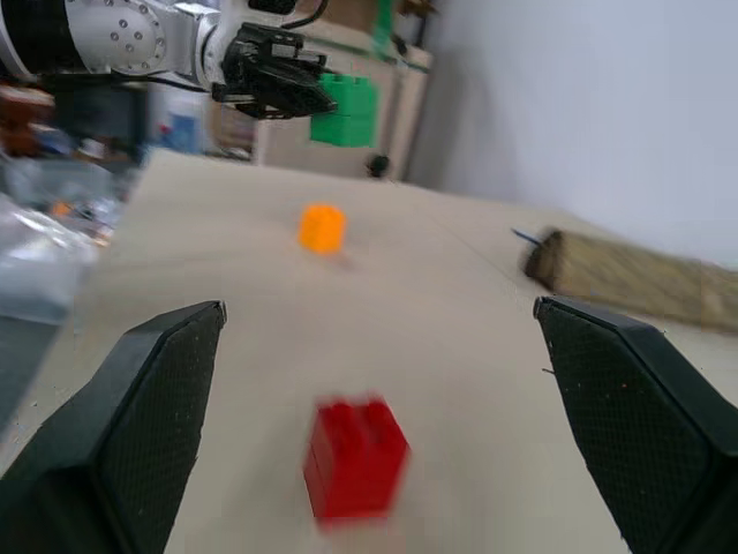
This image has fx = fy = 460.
Distance (the surface at (637,379), the yellow-orange cube near (321,226)) (millimeters): 369
range to the yellow-orange cube near (321,226) (millimeters): 423
the surface at (62,55) to the surface at (178,373) dist (millimeters): 360
the surface at (166,476) or the surface at (287,237) farther away: surface at (287,237)
